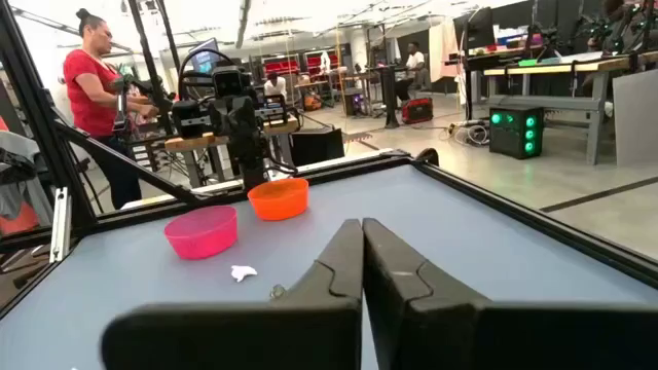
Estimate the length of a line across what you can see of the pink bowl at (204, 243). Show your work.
Actual span ~ 10.0 cm
Edges: (171, 243), (236, 222)
Span in pixels = sqrt((236 - 171)**2 + (243 - 222)**2) = 68 px
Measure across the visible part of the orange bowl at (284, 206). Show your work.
Actual span ~ 10.1 cm
Edges: (251, 205), (307, 194)
Span in pixels = sqrt((307 - 251)**2 + (205 - 194)**2) = 57 px
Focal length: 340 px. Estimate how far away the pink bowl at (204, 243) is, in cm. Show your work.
Depth = focal length * actual span / span in pixels = 340 * 10.0 / 68 = 50.0 cm
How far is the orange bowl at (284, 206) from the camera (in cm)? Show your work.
Depth = focal length * actual span / span in pixels = 340 * 10.1 / 57 = 60.2 cm
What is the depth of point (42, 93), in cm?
59.8
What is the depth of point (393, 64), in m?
4.83
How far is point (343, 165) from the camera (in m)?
0.82
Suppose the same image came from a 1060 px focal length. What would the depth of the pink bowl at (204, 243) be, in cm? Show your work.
Depth = focal length * actual span / span in pixels = 1060 * 10.0 / 68 = 155.9 cm
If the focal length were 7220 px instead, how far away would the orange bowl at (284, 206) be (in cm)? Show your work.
Depth = focal length * actual span / span in pixels = 7220 * 10.1 / 57 = 1279.3 cm
